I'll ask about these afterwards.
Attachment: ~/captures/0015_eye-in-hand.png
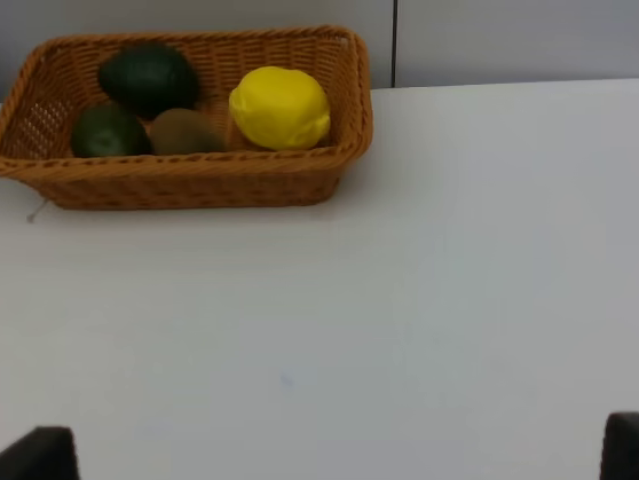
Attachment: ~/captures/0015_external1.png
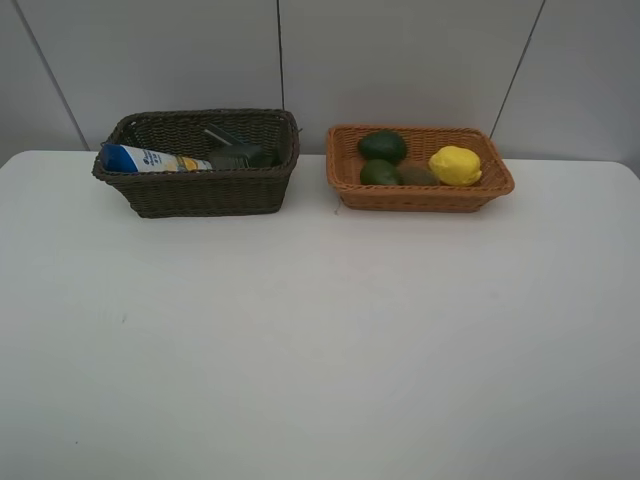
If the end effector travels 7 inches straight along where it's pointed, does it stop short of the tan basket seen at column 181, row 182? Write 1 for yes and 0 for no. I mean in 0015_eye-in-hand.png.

1

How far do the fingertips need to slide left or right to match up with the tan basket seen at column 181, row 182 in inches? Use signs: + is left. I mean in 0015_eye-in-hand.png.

4.1

